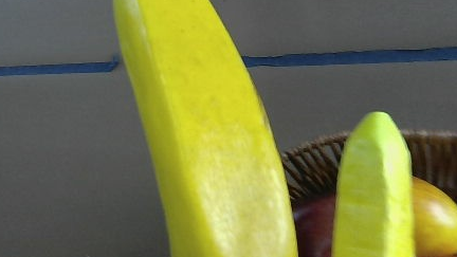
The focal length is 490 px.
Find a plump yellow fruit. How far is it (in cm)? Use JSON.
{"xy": [221, 179], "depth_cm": 11.9}
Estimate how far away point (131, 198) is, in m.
0.431
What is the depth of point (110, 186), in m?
0.443
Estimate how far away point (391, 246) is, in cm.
24.5
